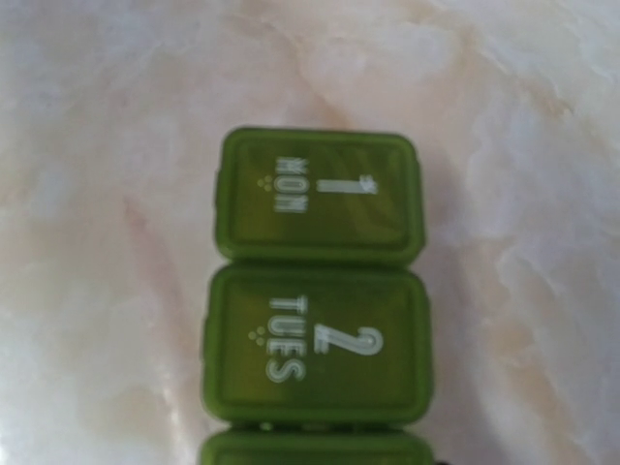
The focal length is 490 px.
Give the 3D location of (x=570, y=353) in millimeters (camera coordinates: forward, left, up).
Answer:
(120, -71, -32)

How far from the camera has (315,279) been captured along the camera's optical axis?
90 millimetres

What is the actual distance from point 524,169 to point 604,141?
0.113 ft

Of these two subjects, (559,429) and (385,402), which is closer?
(385,402)

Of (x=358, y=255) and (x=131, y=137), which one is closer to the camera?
(x=358, y=255)

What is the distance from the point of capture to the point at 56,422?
10.9 cm

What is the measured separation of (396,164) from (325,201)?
0.017 meters

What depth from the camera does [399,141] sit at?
100 millimetres

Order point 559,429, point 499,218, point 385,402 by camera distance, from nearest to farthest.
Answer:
point 385,402 < point 559,429 < point 499,218

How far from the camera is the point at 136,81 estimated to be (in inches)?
5.75

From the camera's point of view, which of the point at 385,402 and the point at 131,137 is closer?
the point at 385,402

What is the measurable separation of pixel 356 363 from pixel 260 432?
20mm

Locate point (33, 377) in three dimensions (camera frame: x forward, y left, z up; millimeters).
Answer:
(112, 68, -36)

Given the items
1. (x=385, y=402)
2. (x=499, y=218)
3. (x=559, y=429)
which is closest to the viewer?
(x=385, y=402)

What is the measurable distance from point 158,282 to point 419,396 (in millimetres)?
72

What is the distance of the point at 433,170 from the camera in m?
0.139

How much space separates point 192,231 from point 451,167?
0.075 metres

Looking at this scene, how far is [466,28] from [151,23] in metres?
0.108

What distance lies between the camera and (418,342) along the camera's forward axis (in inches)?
3.39

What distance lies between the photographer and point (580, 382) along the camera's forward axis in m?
0.118

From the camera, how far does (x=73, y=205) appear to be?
0.130 meters

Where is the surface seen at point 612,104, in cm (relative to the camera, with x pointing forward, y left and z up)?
(15.2, -10.7, 4.5)

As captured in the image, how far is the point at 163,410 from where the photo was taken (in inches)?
4.39
